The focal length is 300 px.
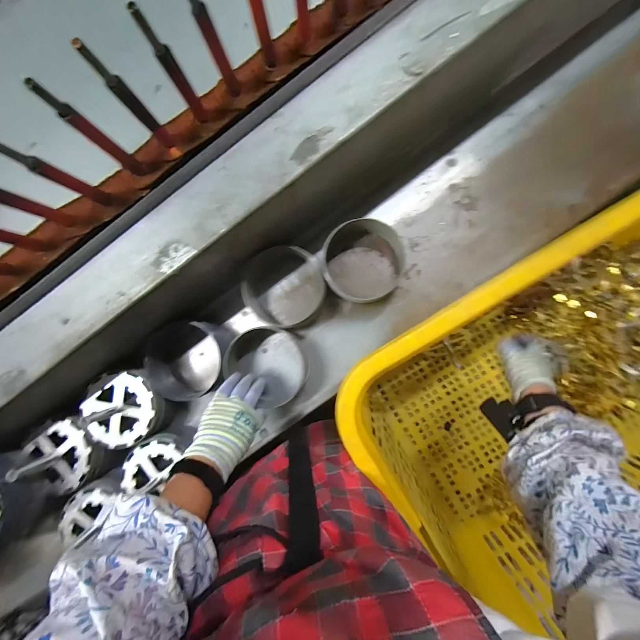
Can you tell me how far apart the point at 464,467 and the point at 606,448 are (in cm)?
47.4

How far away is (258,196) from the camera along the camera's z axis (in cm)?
38.0

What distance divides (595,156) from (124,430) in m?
0.946

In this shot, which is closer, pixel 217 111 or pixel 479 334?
pixel 217 111

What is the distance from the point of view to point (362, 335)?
1.818ft

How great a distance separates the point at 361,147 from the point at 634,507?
0.563 m

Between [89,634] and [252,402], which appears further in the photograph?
[252,402]

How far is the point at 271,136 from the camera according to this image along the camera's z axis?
0.379 m

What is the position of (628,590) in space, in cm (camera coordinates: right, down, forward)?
(24.4, 21.4, 23.4)

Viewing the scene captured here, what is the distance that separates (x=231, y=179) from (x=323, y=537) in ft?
1.415

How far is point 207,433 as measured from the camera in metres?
0.400

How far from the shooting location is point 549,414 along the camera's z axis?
0.386 meters

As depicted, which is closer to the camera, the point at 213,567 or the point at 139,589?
the point at 139,589

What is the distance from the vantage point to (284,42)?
1.135 ft

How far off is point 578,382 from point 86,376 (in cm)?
100.4

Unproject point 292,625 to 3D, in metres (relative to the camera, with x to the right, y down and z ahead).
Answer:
(-0.016, 0.175, 0.170)

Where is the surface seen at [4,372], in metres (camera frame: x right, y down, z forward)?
(-0.428, 0.071, 0.401)

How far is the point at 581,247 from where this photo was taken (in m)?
0.405

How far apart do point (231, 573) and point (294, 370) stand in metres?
0.308

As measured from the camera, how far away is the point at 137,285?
0.389 meters

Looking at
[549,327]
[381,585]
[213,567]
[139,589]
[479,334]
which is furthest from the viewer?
[479,334]

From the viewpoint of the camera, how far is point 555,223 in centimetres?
52.6

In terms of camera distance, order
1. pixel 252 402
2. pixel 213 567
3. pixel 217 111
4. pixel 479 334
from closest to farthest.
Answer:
pixel 213 567 < pixel 217 111 < pixel 252 402 < pixel 479 334
